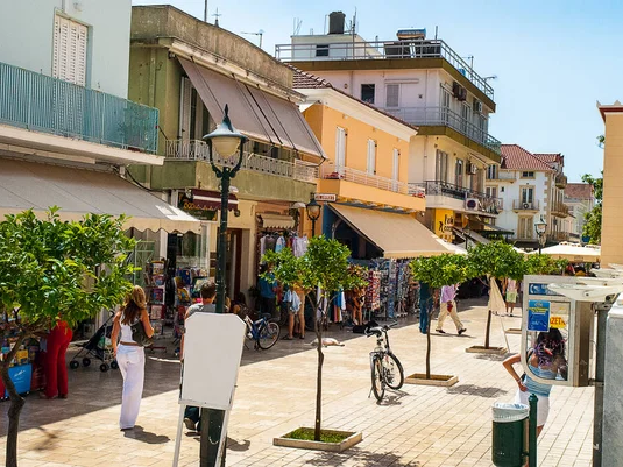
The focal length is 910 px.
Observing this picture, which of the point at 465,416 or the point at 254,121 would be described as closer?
the point at 465,416

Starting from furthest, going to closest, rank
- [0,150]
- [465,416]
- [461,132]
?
[461,132], [0,150], [465,416]

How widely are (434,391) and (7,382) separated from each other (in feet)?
29.5

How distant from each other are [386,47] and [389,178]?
33.6 ft

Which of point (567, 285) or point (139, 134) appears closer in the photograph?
point (567, 285)

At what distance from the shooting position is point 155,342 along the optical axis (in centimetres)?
1929

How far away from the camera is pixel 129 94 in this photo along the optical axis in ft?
68.6

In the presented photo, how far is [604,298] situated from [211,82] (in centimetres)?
1471

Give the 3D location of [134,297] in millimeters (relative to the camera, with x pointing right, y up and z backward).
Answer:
(-2217, -802, -11409)

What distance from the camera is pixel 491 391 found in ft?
49.6

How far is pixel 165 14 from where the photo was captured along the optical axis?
20.2 metres

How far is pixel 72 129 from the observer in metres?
17.0

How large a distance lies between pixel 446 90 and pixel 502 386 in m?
28.1

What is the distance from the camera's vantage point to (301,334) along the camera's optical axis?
22284 mm

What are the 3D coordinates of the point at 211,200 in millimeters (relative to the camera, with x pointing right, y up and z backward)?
(-2337, 761, -21239)

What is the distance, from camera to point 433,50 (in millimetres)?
41736

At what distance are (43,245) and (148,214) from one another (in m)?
10.5

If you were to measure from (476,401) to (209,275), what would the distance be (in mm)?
9742

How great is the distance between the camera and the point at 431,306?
2059 cm

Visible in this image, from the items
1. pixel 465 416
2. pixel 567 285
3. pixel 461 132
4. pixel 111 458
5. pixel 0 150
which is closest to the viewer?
pixel 567 285

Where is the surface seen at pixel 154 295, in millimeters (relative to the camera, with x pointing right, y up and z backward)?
(-3290, -1292, -19059)

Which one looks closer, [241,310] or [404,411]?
[404,411]

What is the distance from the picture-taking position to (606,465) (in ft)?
24.6
